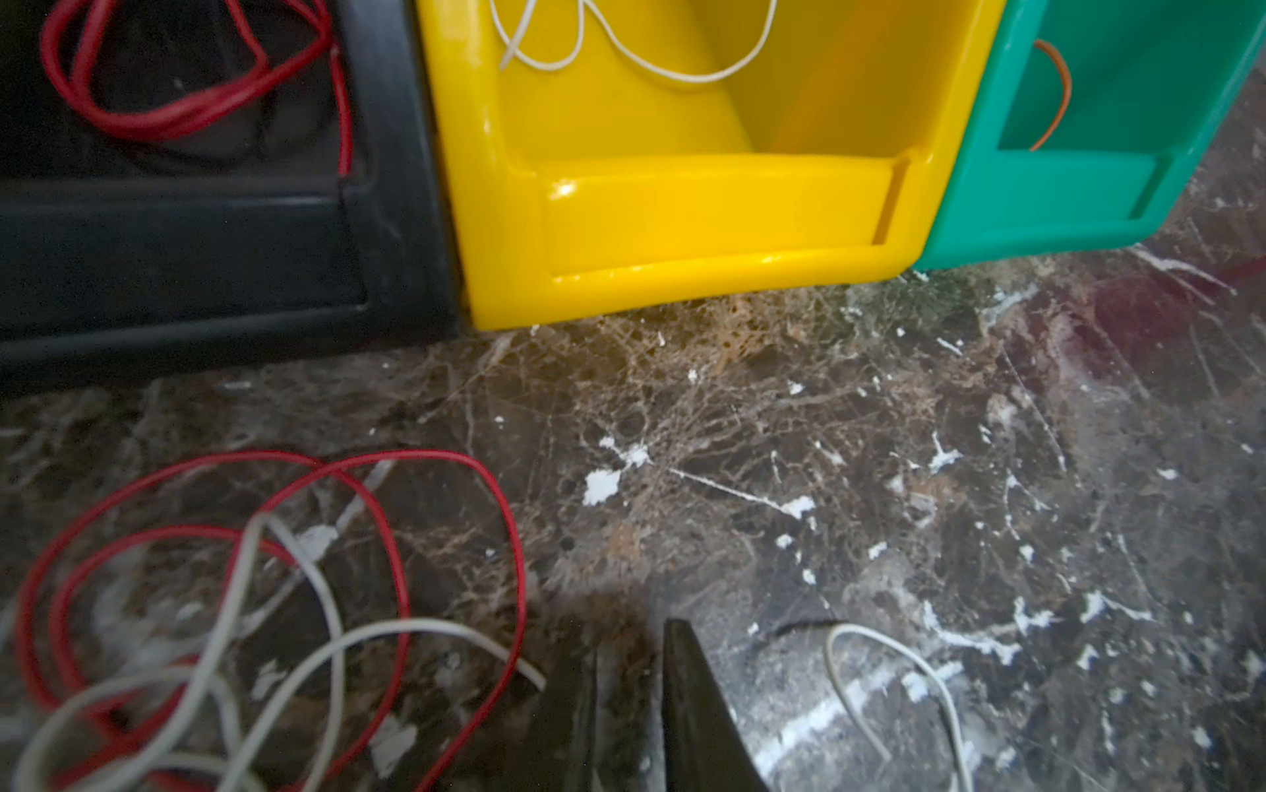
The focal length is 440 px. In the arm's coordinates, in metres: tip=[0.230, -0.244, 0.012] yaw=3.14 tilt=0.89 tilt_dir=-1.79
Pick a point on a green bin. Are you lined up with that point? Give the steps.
Green bin: pixel (1004, 188)
Spot straight below the gripper: (620, 643)
Offset right in the picture ~ 0.099 m
Offset up in the picture ~ 0.107 m
Picture right, in the arm's axes = (cos(yaw), sin(yaw)) = (cos(3.14), sin(3.14)) = (-1.000, 0.002)
Picture up, in the arm's axes = (-sin(yaw), cos(yaw)) = (-0.002, -1.000)
Move = offset right * picture right + offset up * picture up = 0.099 * (-1.000, 0.002) + 0.107 * (-0.002, -1.000) = (-0.099, -0.107) m
Target = tip + move = (0.230, -0.244) + (-0.099, -0.107) = (0.131, -0.351) m
Distance to move = sqrt((-0.099)**2 + (-0.107)**2) = 0.146 m
Lined up (within 0.02 m)? 0.146 >= 0.02, so no
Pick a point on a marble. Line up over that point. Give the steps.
Marble: pixel (960, 460)
Spot straight below the gripper: (620, 643)
Offset right in the picture ~ 0.113 m
Offset up in the picture ~ 0.047 m
Picture right, in the arm's axes = (cos(yaw), sin(yaw)) = (cos(3.14), sin(3.14)) = (-1.000, 0.002)
Picture up, in the arm's axes = (-sin(yaw), cos(yaw)) = (-0.002, -1.000)
Move = offset right * picture right + offset up * picture up = 0.113 * (-1.000, 0.002) + 0.047 * (-0.002, -1.000) = (-0.113, -0.047) m
Target = tip + move = (0.230, -0.244) + (-0.113, -0.047) = (0.117, -0.291) m
Distance to move = sqrt((-0.113)**2 + (-0.047)**2) = 0.122 m
Lined up before moving (within 0.02 m)? 0.122 >= 0.02, so no
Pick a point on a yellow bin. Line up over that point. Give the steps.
Yellow bin: pixel (635, 191)
Spot straight below the gripper: (620, 643)
Offset right in the picture ~ -0.008 m (measured parallel to the ground, though from here the point appears right of the landing spot)
Offset up in the picture ~ 0.080 m
Picture right, in the arm's axes = (cos(yaw), sin(yaw)) = (cos(3.14), sin(3.14)) = (-1.000, 0.002)
Picture up, in the arm's axes = (-sin(yaw), cos(yaw)) = (-0.002, -1.000)
Move = offset right * picture right + offset up * picture up = -0.008 * (-1.000, 0.002) + 0.080 * (-0.002, -1.000) = (0.008, -0.080) m
Target = tip + move = (0.230, -0.244) + (0.008, -0.080) = (0.238, -0.324) m
Distance to move = sqrt(0.008**2 + (-0.080)**2) = 0.080 m
Lined up before moving (within 0.02 m)? 0.080 >= 0.02, so no
